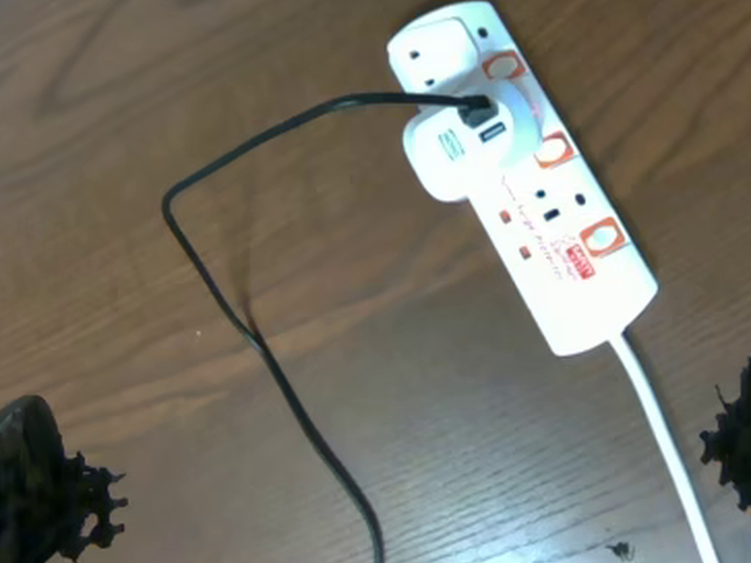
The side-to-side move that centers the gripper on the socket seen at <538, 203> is 0.087 meters right.
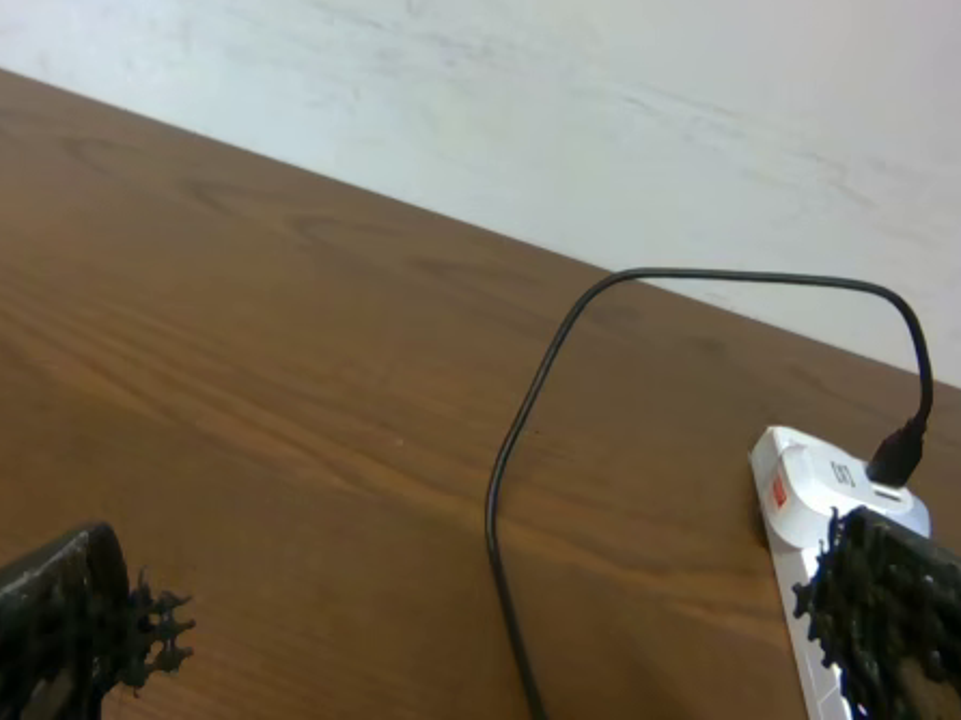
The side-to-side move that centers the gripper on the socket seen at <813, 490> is 0.161 meters right.
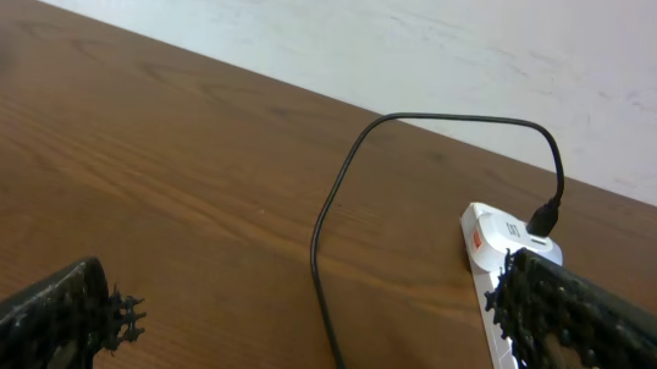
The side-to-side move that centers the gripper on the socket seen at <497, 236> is 0.163 meters right.
